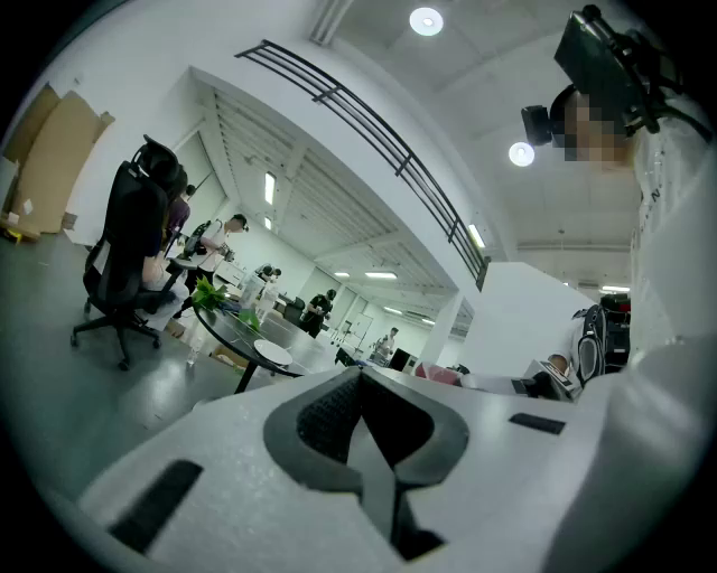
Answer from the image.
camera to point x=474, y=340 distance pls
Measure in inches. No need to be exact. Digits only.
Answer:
113
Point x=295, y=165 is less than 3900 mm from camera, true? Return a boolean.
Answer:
True
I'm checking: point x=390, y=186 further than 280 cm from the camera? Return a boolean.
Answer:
False
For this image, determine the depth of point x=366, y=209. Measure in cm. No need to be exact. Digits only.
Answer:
259
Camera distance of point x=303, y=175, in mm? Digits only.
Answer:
2454
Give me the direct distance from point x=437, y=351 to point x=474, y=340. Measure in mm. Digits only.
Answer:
963
